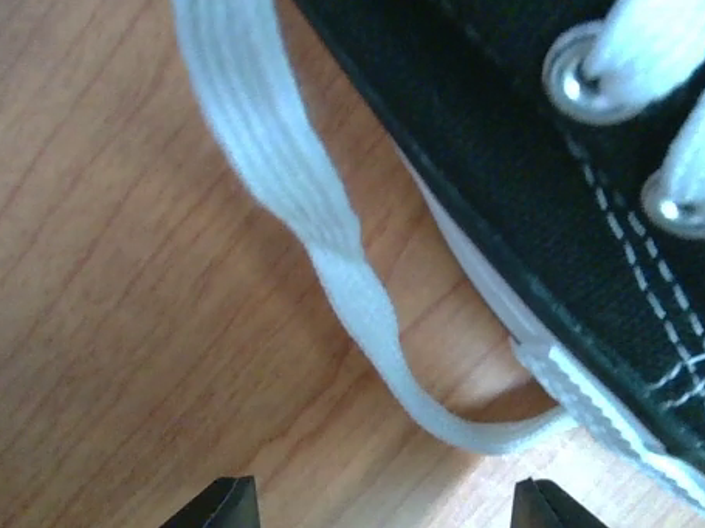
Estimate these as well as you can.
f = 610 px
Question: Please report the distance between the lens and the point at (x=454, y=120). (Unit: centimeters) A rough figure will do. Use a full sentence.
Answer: Measured from the camera, the point at (x=454, y=120) is 7 cm away.

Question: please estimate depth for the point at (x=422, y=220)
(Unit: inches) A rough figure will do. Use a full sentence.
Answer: From the viewpoint of this photo, the point at (x=422, y=220) is 4 in away.

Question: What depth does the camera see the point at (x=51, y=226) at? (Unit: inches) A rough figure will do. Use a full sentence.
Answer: The point at (x=51, y=226) is at a depth of 4 in.

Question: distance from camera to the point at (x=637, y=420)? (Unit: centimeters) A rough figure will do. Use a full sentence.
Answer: From where the picture was taken, the point at (x=637, y=420) is about 7 cm away.

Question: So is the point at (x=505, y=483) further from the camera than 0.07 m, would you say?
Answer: yes

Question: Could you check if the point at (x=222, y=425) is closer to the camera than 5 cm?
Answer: no

